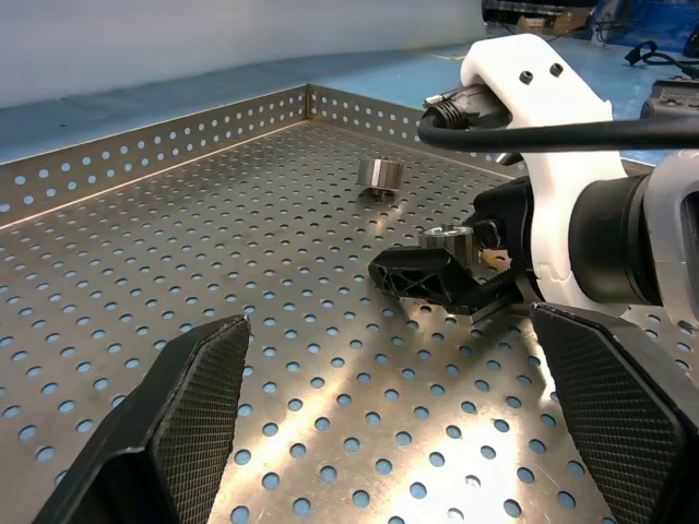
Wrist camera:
Operator: Depth to point x=636, y=427, please. [millimeters] Number only.
Robot: 66
Operator: How far into the scene is point x=630, y=386, counting from the camera? [millimeters] Number only.
Robot: 68
Operator: Which object has the greater depth, point x=469, y=454 or point x=323, y=332?
Robot: point x=323, y=332
Operator: I need the actual distance from point x=630, y=386 to point x=636, y=427, not the on-screen one. [millimeters] Number only.
Robot: 6
Operator: How far off is point x=564, y=406 from whoever took this picture? [millimeters] Number only.
Robot: 91
Operator: What's the range from the camera to point x=549, y=92? [millimeters] Number only.
Robot: 159
Operator: Checking: how far is point x=246, y=175 from my camera right now? [millimeters] Number only.
Robot: 374
